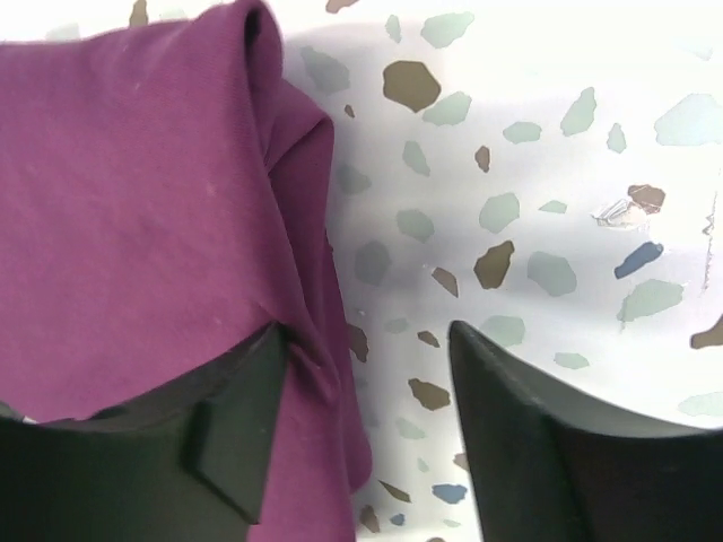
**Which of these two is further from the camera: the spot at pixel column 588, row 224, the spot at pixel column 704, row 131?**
The spot at pixel column 588, row 224, it's more distant.

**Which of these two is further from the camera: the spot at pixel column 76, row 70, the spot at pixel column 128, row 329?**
The spot at pixel column 128, row 329, it's more distant.

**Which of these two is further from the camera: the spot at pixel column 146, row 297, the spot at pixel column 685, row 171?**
The spot at pixel column 146, row 297, it's more distant.

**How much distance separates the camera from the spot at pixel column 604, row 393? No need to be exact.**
It's 0.16 m away.

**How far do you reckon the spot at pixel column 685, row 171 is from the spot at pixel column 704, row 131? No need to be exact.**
Approximately 0.01 m.

